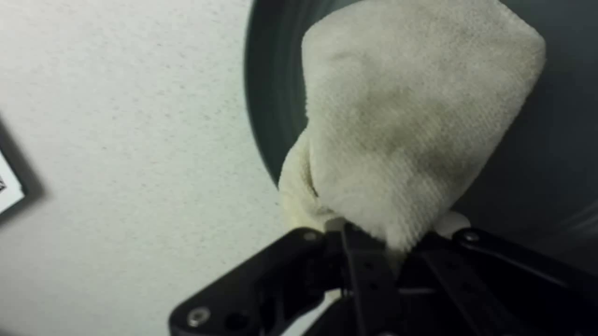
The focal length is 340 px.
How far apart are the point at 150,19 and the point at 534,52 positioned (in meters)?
0.25

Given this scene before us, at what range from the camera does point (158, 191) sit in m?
0.32

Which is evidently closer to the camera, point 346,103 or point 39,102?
point 346,103

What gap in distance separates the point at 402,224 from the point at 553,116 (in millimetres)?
138

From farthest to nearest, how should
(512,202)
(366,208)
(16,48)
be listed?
1. (16,48)
2. (512,202)
3. (366,208)

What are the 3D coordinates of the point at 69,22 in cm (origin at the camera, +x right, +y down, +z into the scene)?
(-19.5, -12.4, 29.0)

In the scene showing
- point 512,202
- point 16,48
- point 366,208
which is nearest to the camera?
point 366,208

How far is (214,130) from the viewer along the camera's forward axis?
27.7 centimetres

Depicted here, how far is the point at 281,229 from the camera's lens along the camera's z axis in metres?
0.29

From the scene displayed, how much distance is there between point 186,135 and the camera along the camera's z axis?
0.29m

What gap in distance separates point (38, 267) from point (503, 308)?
53.1 centimetres

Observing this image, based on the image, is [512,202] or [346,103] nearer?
[346,103]

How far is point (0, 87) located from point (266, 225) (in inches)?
12.13

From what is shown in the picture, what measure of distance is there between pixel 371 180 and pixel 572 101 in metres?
0.14

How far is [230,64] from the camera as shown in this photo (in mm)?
253

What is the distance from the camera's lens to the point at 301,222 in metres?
0.15

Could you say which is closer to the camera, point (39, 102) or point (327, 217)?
point (327, 217)

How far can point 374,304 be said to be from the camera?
81mm

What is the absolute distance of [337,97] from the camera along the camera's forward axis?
5.38 inches

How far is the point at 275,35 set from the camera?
8.86 inches

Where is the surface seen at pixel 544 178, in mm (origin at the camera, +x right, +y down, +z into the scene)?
(143, 6, 201)

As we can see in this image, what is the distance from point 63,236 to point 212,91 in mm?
280

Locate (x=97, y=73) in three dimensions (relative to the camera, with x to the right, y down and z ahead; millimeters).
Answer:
(-176, -83, 298)
